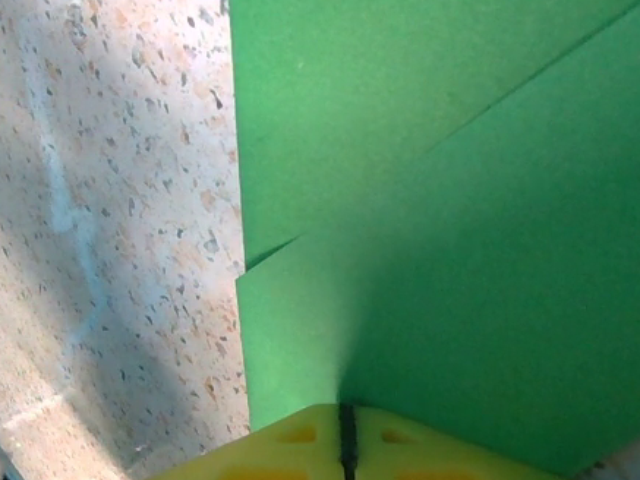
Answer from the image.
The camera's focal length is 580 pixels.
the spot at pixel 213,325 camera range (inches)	4.6
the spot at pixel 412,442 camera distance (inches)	3.0
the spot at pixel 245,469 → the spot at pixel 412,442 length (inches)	0.9
